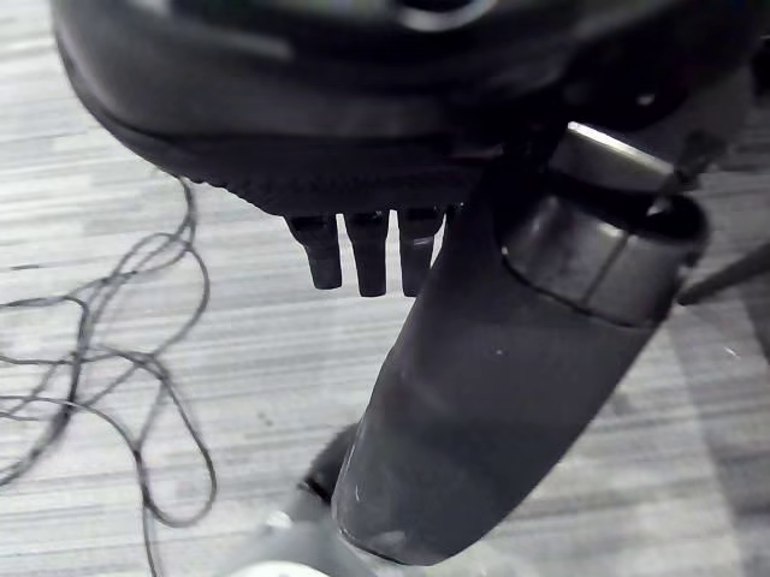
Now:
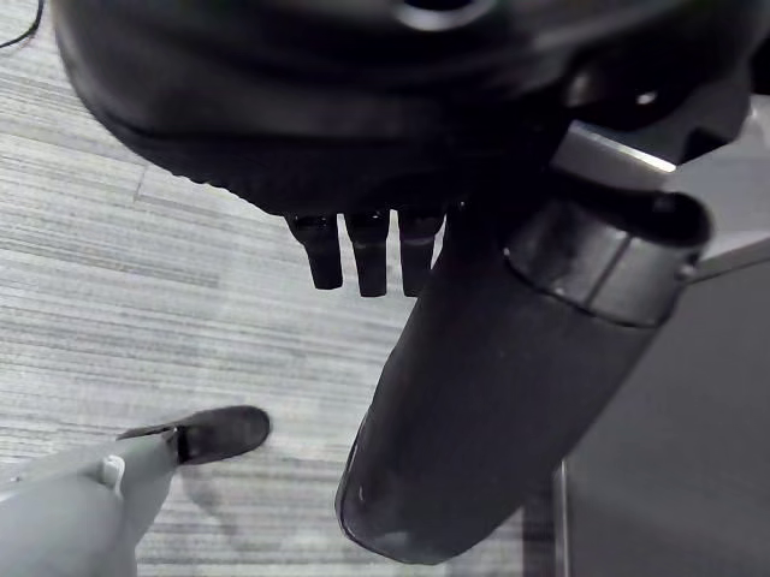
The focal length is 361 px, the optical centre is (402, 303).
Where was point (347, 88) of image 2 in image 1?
on the gripper
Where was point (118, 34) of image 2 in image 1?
on the gripper
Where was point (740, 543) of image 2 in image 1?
out of view
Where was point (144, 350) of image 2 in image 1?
hidden
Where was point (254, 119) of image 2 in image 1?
on the gripper
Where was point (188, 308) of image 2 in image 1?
hidden
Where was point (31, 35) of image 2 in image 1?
hidden
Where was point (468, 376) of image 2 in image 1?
on the gripper
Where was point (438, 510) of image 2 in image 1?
on the gripper
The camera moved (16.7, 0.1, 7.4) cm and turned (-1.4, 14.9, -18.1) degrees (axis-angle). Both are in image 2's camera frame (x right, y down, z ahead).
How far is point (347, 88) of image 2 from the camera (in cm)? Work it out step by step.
In image 1: it moves with the camera, so can't triangulate
Depth: about 4.7 cm
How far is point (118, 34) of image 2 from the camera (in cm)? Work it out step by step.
In image 1: it moves with the camera, so can't triangulate
Depth: about 4.3 cm
